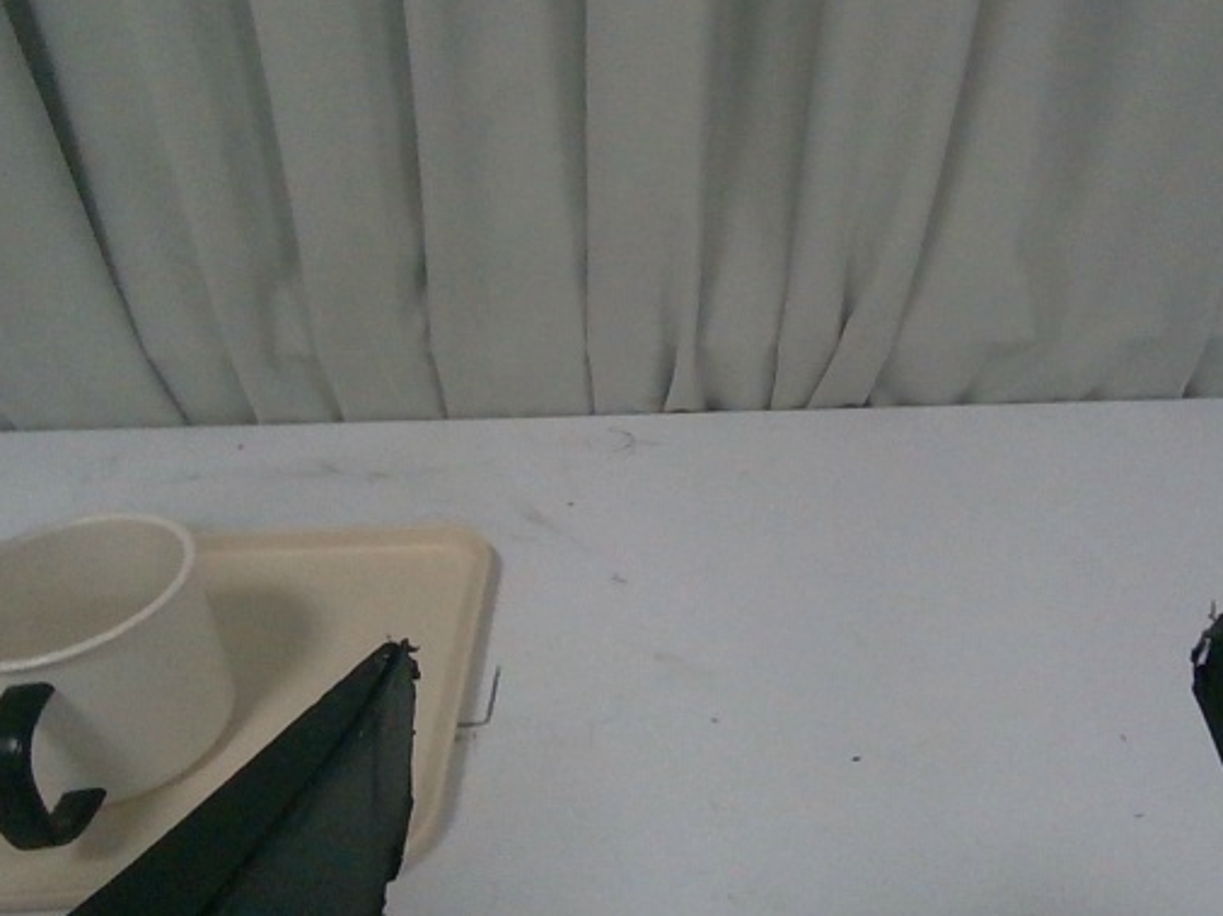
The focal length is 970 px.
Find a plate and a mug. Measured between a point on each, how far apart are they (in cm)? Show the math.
Plate: pixel (436, 578), depth ≈ 51.9 cm
Mug: pixel (83, 651), depth ≈ 34.4 cm
Gap across the image ≈ 8.2 cm
Depth gap = 51.9 - 34.4 = 17.5 cm
Distance = √(gap across the image² + depth gap²) = √(8.2² + 17.5²) = 19.3 cm
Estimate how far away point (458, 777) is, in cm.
41.0
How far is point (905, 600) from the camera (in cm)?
50.9
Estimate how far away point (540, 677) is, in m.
0.461
